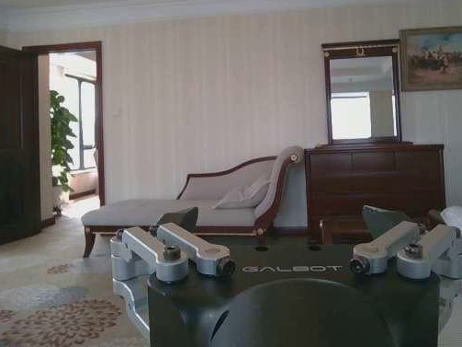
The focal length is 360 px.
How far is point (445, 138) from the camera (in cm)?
341.7
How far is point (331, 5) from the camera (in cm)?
356.1
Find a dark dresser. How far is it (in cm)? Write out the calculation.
Location: (376, 186)
Opposite edges: (307, 193), (443, 185)
Apparent size = sqrt((443 - 307)^2 + (193 - 185)^2) = 136 px
True size: about 111.9 cm
Depth = focal length * true size / apparent size = 360 * 111.9 / 136 = 296.2 cm
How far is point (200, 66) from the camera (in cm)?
366.7
